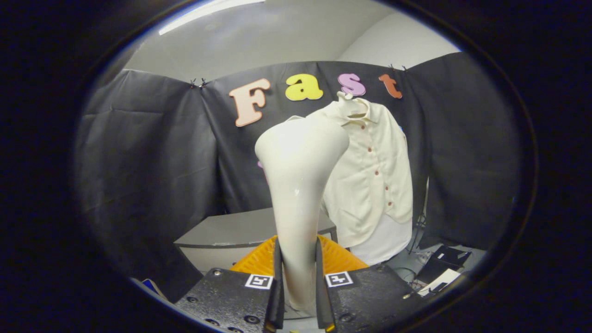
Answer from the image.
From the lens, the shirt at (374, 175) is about 49cm away.
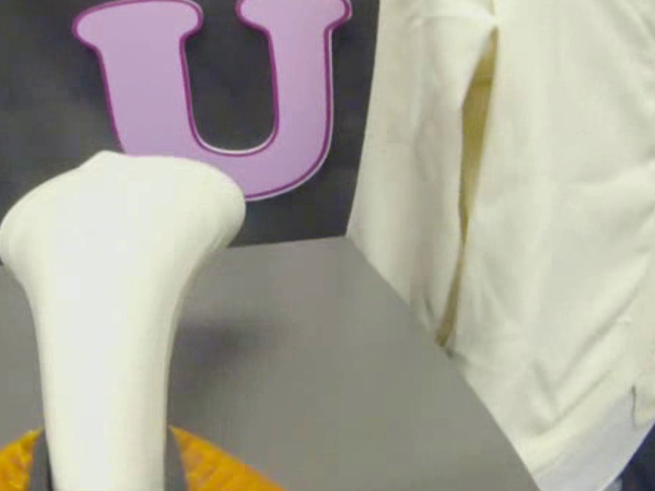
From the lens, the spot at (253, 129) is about 56cm away.
